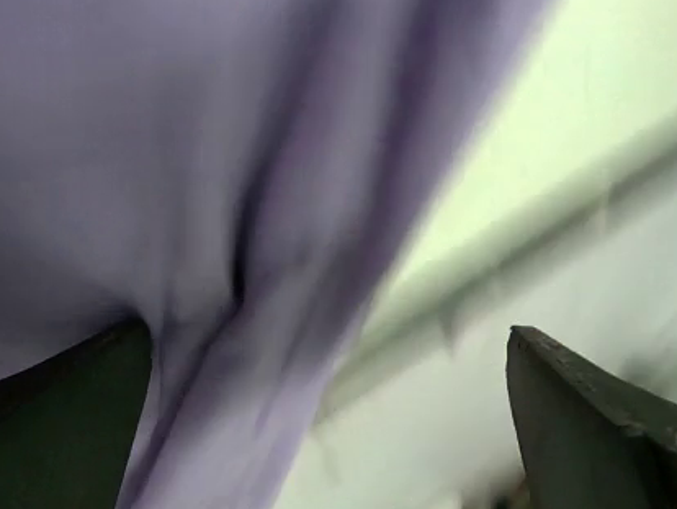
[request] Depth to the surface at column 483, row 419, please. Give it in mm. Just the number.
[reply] 493
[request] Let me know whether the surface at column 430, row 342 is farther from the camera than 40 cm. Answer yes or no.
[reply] No.
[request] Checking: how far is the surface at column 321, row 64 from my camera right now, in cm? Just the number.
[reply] 12.9
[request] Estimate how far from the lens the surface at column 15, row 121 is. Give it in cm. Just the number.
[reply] 10.0
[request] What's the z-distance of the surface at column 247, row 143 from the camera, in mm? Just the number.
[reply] 133
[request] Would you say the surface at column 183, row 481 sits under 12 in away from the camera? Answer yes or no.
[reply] Yes.
